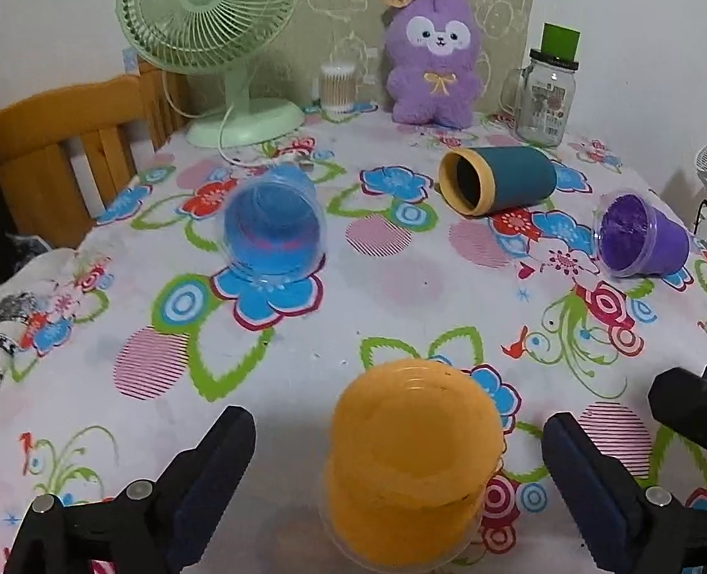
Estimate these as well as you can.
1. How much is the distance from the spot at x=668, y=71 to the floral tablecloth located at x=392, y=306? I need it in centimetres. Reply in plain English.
The straight-line distance between the spot at x=668, y=71 and the floral tablecloth located at x=392, y=306 is 76.5 centimeters.
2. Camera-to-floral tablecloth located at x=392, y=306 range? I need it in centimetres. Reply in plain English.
From the lens, the floral tablecloth located at x=392, y=306 is about 25.4 centimeters away.
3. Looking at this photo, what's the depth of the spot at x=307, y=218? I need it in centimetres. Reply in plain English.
The scene depth at the spot at x=307, y=218 is 28.1 centimeters.
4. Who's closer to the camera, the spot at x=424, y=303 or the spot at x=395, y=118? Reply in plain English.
From the camera's viewpoint, the closer of the spot at x=424, y=303 and the spot at x=395, y=118 is the spot at x=424, y=303.
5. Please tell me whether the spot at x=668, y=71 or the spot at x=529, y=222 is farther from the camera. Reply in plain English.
In terms of distance to the camera, between the spot at x=668, y=71 and the spot at x=529, y=222 the larger belongs to the spot at x=668, y=71.
